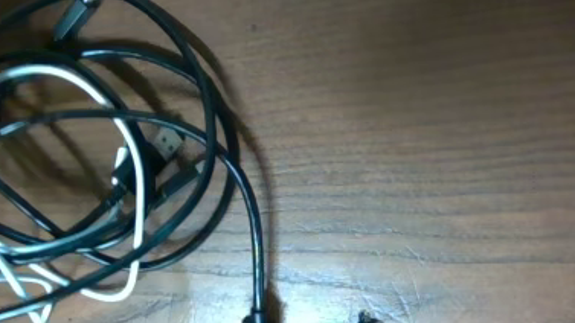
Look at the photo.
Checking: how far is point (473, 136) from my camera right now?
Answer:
Approximately 201mm
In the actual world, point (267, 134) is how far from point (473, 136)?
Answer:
Approximately 82mm
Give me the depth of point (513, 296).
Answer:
Approximately 200mm
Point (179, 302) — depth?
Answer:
Approximately 222mm
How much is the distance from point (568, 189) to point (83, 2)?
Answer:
Approximately 217mm
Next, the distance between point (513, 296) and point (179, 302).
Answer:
Approximately 141mm
